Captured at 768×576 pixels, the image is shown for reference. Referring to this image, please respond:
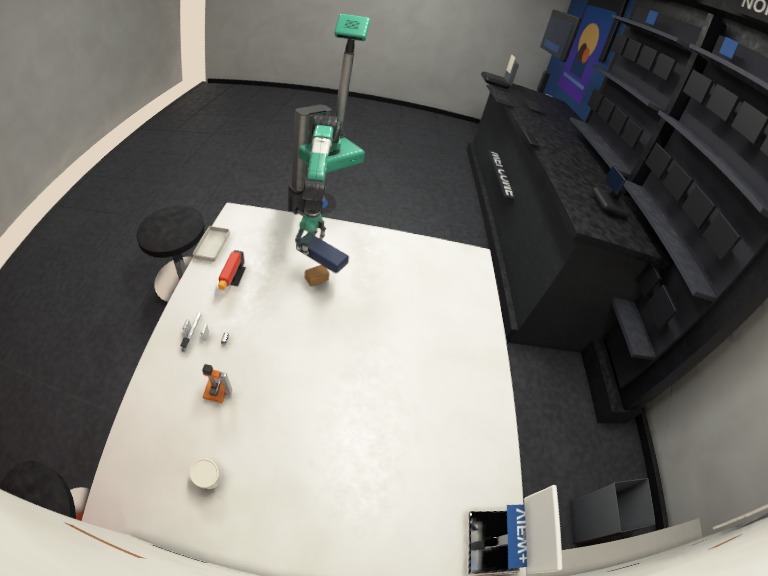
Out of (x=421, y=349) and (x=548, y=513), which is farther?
(x=421, y=349)

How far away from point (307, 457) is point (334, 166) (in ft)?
4.38

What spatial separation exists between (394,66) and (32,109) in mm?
4733

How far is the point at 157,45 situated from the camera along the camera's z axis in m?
3.96

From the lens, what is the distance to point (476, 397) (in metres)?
1.31

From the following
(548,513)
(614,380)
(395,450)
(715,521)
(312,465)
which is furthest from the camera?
(614,380)

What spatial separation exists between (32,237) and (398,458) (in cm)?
362.3

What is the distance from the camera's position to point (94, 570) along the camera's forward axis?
0.674 ft

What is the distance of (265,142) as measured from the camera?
12.592 ft

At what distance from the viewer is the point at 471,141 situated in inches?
189.52

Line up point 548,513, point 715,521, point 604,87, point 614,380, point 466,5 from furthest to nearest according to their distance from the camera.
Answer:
point 466,5
point 604,87
point 614,380
point 715,521
point 548,513

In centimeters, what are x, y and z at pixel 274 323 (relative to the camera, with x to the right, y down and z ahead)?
(-41.4, 13.4, 136.7)

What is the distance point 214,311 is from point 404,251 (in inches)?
35.62

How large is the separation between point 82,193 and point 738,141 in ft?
17.02

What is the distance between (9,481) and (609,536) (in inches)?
112.81

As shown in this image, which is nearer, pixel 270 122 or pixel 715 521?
pixel 715 521

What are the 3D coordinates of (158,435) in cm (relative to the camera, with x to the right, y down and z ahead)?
(-72.4, 47.4, 98.4)

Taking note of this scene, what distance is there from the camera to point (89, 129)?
3236 millimetres

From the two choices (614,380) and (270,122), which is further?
(270,122)

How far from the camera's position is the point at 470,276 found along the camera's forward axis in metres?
1.74

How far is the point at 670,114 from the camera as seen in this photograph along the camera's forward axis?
5.725 feet

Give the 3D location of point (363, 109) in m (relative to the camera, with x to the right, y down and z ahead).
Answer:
(-0.293, -2.548, 4.916)

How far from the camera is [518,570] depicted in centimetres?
87.2
